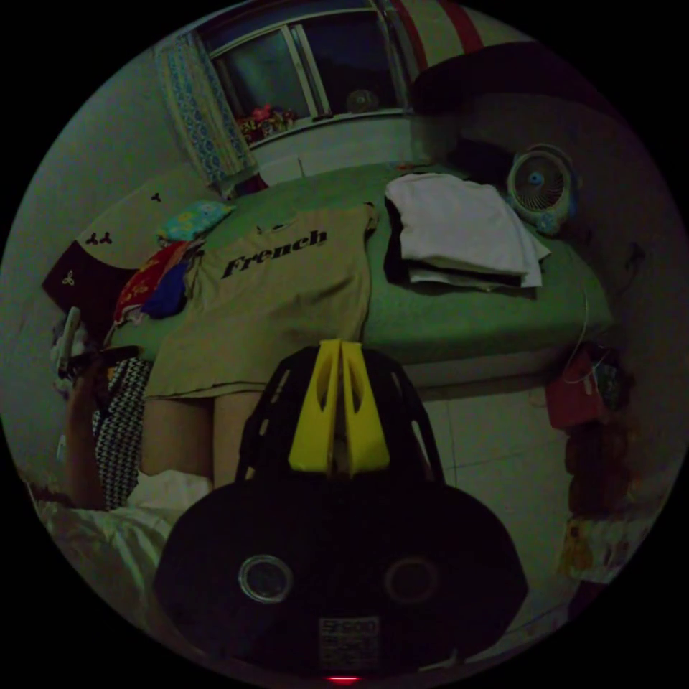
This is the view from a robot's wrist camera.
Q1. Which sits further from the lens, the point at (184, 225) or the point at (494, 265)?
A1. The point at (184, 225)

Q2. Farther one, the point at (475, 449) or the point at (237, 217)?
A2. The point at (237, 217)

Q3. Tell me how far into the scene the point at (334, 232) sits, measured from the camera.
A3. ~63.6 centimetres

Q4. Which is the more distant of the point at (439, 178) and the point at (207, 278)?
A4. The point at (207, 278)

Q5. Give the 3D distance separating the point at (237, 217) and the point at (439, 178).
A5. ~136.2 centimetres

